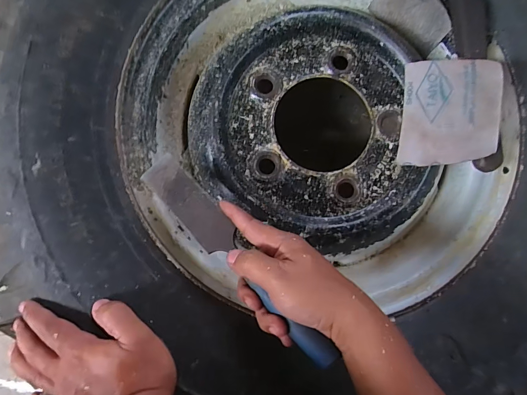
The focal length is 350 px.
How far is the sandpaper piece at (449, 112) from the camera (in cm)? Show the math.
Edge pixels: (402, 112), (501, 112)
True span ≈ 10.9 cm
Apparent span = 501 - 402 = 99 px
Distance from the camera = focal length * true span / apparent span = 350 * 10.9 / 99 = 38.5 cm
